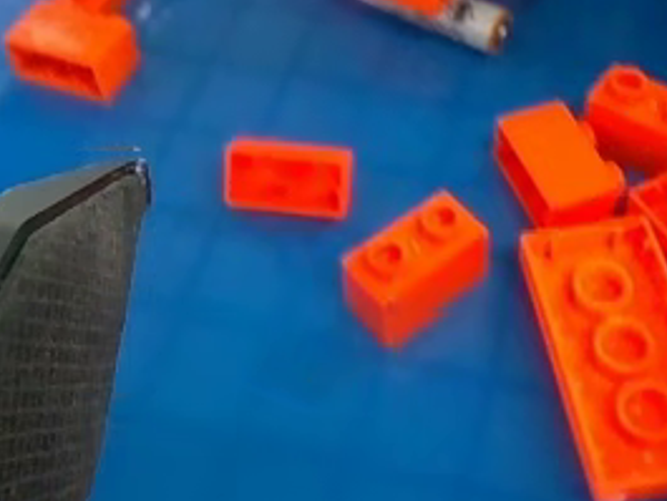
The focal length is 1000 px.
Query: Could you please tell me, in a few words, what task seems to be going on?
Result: Picking up or sorting small items
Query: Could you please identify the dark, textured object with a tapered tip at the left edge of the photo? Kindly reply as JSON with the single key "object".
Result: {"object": "gripper finger"}
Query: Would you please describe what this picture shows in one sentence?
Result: A dark gripper finger reaches in from the left over a blue surface scattered with orange toy building bricks, with part of a cylindrical object that looks like a battery at the top edge.
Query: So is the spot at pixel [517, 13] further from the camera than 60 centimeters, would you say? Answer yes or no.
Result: No
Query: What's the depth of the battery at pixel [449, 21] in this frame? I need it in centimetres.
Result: About 26.3 centimeters
